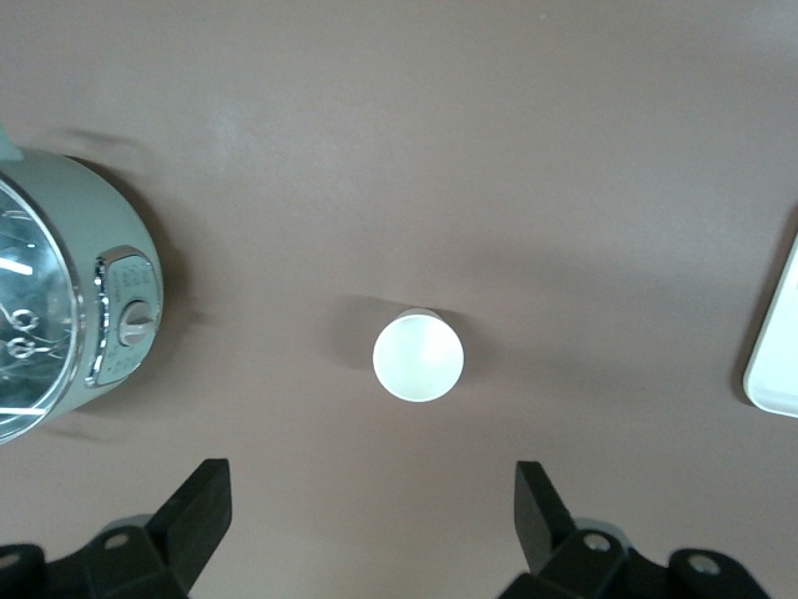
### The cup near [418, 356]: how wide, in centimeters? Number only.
7.6

